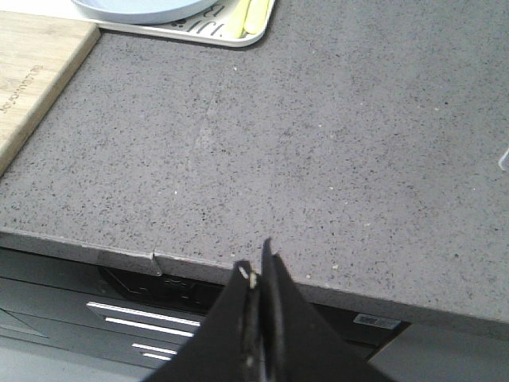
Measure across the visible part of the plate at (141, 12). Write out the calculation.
Real size: about 13.2 cm
Edges: (83, 12), (198, 12)
Apparent size = 198 - 83 = 115 px
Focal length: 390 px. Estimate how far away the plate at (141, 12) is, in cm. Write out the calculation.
Distance = focal length * real size / apparent size = 390 * 13.2 / 115 = 44.8 cm
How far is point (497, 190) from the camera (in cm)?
33.6
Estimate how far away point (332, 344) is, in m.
0.071
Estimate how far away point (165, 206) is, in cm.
32.8
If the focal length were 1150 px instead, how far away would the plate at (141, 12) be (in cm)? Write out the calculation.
Distance = focal length * real size / apparent size = 1150 * 13.2 / 115 = 132.0 cm
